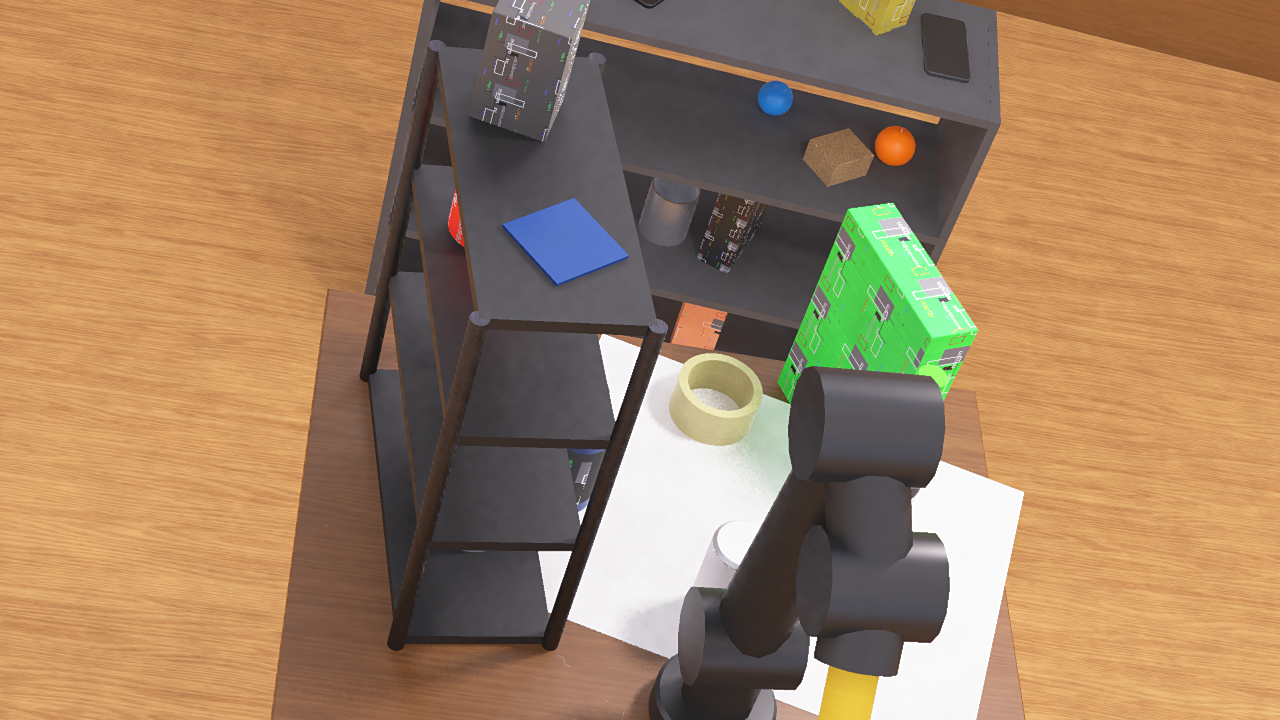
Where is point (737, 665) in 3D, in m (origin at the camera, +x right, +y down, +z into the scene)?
(0.091, 0.285, 2.056)

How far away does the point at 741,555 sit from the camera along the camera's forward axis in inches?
86.03

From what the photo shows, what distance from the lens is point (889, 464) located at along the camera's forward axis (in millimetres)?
1782

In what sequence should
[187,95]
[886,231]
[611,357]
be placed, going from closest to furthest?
[886,231]
[611,357]
[187,95]

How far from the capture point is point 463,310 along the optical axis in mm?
2057

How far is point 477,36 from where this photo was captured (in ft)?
11.675

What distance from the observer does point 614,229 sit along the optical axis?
195.5 cm

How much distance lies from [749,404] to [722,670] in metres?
0.452

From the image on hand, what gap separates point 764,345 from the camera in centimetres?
393.8

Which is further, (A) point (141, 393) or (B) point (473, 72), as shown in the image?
(A) point (141, 393)

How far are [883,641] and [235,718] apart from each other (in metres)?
1.587

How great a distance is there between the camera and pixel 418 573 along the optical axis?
2.075 meters

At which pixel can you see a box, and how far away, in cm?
[527,64], 195.8 cm

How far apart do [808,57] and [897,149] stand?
299 millimetres

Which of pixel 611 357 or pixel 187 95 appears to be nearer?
pixel 611 357

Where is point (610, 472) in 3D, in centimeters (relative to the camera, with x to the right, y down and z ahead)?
(-2.7, 10.3, 200.8)

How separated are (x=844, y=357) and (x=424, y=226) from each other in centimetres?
52.5

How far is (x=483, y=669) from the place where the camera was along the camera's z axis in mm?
2171
